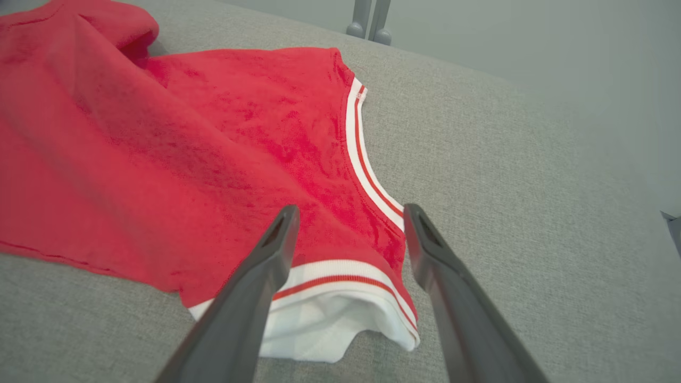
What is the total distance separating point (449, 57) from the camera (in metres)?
0.62

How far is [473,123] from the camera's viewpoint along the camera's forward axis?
276 mm

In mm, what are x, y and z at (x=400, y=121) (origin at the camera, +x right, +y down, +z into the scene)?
(60, -69, 258)

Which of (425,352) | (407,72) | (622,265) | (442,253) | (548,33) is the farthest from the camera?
(548,33)

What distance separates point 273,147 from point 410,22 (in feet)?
1.81

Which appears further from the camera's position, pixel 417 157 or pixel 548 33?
pixel 548 33

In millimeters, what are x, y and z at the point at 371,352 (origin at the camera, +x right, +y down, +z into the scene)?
(19, 97, 157)

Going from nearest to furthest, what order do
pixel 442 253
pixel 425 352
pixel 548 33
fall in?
pixel 442 253 → pixel 425 352 → pixel 548 33

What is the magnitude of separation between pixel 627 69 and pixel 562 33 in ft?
0.55

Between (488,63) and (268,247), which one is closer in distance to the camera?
(268,247)

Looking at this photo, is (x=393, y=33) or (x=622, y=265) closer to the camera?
(x=622, y=265)

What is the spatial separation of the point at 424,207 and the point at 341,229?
8.9cm

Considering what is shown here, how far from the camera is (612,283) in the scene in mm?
205

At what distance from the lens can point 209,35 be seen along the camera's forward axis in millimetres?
292

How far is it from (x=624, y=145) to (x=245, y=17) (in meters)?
0.52

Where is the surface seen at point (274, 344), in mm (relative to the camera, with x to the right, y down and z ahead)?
(-36, 86, 145)

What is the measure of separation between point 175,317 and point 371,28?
2.231 feet

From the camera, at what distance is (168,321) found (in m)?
0.15

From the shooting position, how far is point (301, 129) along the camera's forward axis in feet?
0.72

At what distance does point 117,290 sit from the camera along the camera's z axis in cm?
15.5

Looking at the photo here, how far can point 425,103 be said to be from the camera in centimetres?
28.0

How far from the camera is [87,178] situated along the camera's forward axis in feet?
0.56

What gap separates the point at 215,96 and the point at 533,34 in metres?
0.64
